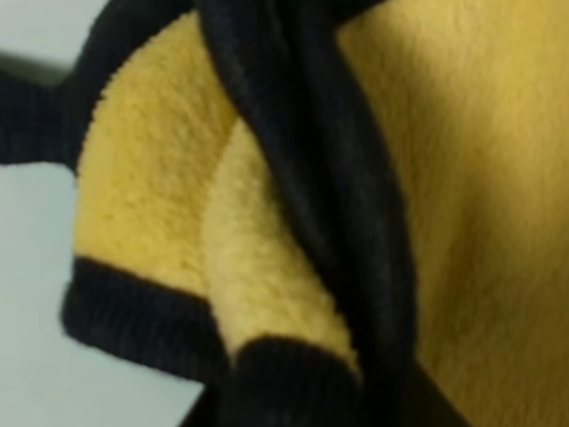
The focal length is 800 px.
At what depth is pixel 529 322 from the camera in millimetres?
136

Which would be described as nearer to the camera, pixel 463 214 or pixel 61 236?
pixel 463 214

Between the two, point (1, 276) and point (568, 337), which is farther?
point (1, 276)

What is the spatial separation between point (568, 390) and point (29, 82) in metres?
0.111

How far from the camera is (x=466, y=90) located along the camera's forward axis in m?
0.128

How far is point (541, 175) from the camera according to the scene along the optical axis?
5.17 inches

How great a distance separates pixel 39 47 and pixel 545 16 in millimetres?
97

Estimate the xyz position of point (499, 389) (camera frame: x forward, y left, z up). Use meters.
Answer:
(0.137, -0.036, -0.029)

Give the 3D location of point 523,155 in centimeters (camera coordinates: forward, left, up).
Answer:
(13.1, -3.9, 0.9)

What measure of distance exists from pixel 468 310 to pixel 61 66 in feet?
0.304

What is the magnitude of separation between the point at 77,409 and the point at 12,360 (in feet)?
0.064

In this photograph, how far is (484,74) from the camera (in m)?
0.128

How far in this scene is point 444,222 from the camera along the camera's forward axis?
130 mm

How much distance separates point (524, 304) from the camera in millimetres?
135

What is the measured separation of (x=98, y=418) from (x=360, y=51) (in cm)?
11.8

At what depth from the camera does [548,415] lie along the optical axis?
0.451 feet

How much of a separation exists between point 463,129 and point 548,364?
1.66 inches

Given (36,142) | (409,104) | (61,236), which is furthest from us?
(61,236)

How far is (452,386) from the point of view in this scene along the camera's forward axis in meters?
0.136

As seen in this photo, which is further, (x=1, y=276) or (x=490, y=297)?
(x=1, y=276)

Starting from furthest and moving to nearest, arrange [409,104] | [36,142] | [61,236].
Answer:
1. [61,236]
2. [36,142]
3. [409,104]

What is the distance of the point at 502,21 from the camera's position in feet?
0.417

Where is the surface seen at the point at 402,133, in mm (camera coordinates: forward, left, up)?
(125, -18, 13)
